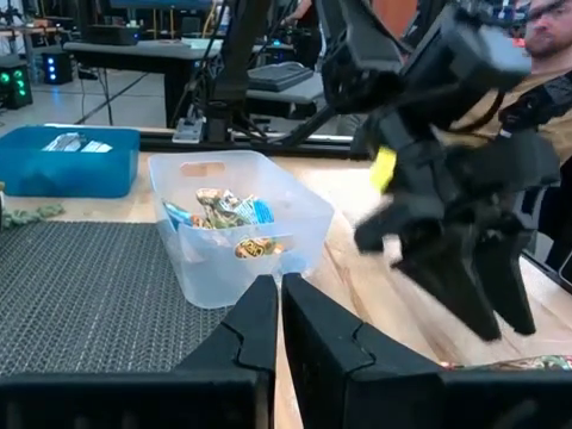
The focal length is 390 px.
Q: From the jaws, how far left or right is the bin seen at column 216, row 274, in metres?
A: 0.029 m left.
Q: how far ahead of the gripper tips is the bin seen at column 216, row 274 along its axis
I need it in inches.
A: 7.2 in.
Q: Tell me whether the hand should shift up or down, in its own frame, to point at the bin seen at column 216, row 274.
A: Down.
